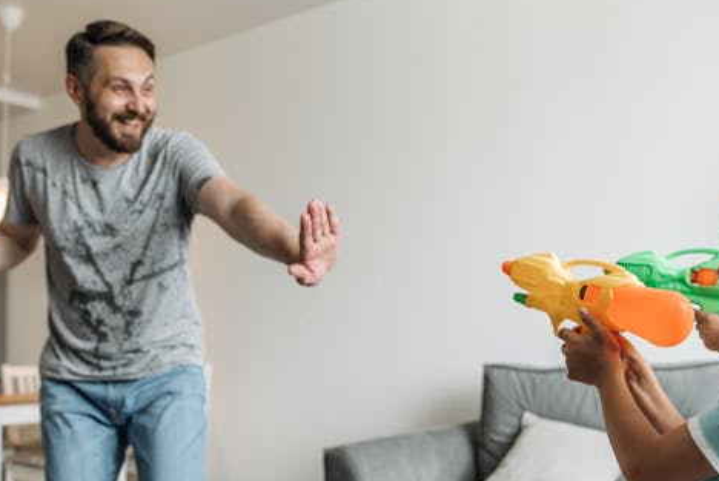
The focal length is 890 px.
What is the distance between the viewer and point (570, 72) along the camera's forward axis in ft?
10.1

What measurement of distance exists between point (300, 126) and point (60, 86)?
5.91 ft

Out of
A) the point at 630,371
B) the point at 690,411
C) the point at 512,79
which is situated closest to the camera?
the point at 630,371

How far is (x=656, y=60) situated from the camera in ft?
9.47

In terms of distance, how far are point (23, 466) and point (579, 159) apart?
8.12ft

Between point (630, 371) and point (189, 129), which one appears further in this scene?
point (189, 129)

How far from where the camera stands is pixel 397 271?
349 centimetres

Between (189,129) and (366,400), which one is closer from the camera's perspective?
(366,400)

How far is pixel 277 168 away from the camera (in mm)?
3988

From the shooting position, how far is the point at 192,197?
1865mm

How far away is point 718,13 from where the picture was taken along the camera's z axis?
277cm

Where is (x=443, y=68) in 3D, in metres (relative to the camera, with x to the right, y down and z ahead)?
(0.32, -0.66, 3.43)

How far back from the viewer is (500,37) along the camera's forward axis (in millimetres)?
3278

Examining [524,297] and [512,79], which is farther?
[512,79]

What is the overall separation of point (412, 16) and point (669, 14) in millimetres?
1056

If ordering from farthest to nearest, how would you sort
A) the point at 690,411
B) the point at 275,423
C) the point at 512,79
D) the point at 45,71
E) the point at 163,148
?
the point at 45,71 > the point at 275,423 > the point at 512,79 > the point at 690,411 > the point at 163,148

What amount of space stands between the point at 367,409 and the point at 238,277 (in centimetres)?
97

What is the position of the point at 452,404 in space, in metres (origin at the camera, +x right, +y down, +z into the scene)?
(0.34, 0.61, 3.26)

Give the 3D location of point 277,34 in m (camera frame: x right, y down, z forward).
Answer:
(-0.36, -0.91, 4.05)

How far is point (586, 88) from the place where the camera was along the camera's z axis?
3.04m

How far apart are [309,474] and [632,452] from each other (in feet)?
9.74

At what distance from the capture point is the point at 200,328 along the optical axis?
1953mm

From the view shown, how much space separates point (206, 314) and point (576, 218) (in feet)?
6.40
